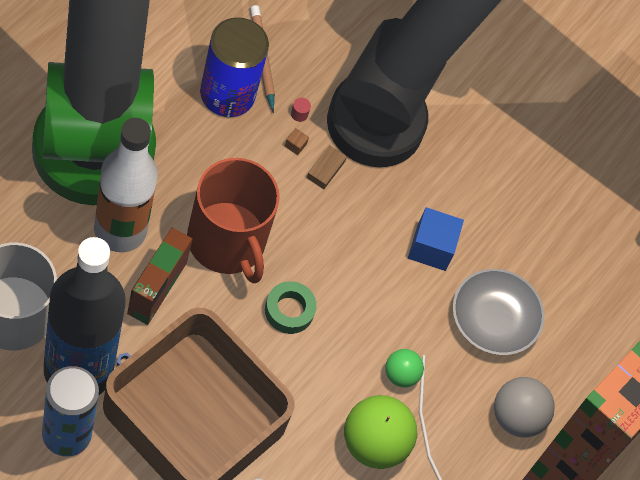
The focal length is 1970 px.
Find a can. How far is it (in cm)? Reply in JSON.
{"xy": [234, 67], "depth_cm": 219.9}
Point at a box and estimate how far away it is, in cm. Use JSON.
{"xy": [159, 276], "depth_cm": 213.0}
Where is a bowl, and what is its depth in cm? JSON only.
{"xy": [498, 311], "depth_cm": 224.7}
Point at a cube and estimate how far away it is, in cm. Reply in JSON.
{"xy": [296, 141], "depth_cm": 228.3}
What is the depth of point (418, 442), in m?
2.167
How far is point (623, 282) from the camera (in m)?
2.294
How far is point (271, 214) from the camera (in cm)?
213.6
